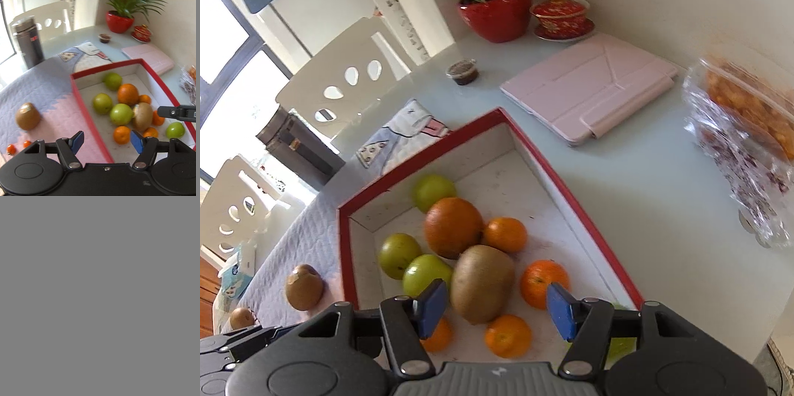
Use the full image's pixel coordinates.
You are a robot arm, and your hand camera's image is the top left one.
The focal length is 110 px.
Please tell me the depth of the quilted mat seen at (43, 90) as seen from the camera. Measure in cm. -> 28.9 cm or so.
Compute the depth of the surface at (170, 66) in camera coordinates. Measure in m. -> The surface at (170, 66) sits about 0.440 m away.
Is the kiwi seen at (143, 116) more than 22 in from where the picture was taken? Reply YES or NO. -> NO
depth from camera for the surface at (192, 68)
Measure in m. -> The depth is 0.314 m.
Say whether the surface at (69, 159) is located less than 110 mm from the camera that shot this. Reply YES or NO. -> YES
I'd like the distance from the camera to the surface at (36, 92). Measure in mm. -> 283 mm from the camera.
